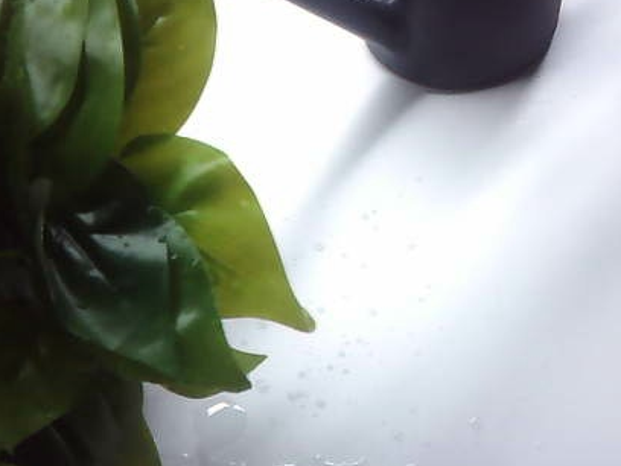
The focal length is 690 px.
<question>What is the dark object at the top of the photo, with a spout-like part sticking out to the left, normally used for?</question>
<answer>It looks like a watering can, which is used to pour water on plants.</answer>
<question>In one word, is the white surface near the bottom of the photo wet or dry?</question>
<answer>Wet</answer>
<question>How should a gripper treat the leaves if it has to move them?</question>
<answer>Gently, without tearing or creasing them.</answer>
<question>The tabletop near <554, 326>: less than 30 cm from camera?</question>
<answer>no</answer>
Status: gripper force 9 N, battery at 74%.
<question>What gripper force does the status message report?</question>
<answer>The reported gripper force is 9 N.</answer>
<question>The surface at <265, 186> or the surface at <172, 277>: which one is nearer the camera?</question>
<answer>the surface at <172, 277></answer>
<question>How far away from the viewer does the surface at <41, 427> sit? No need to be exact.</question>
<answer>about 17 cm</answer>
